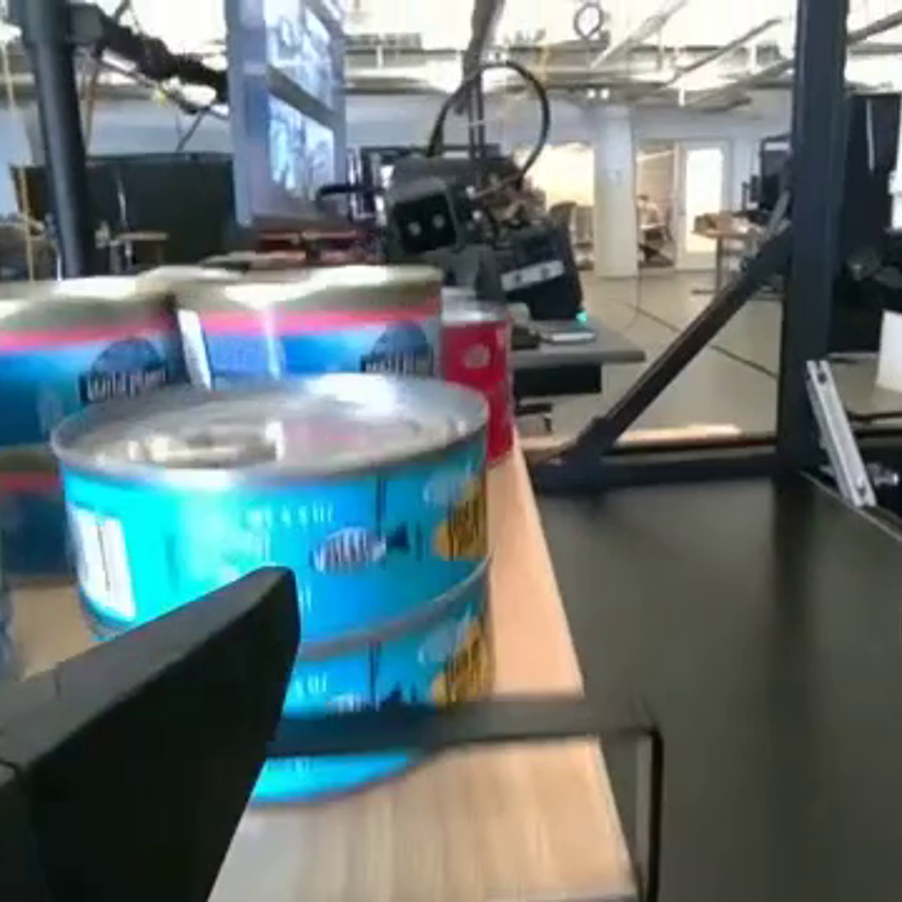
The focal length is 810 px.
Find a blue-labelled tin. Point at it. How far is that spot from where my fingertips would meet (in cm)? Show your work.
Where the fingertips would meet: pixel (608, 601), depth ≈ 11.0 cm
Blue-labelled tin: pixel (306, 474), depth ≈ 13.6 cm
Ahead = object depth - fingertip depth = 13.6 - 11.0 = 2.6 cm
Right of the fingertips ≈ -4.8 cm
Down from the fingertips ≈ -1.6 cm
Total distance = √(ahead² + right² + down²) = √(2.6² + (-4.8)² + (-1.6)²) = 5.7 cm
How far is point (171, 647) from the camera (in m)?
0.08
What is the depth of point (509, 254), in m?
0.59
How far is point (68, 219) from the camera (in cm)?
106.3
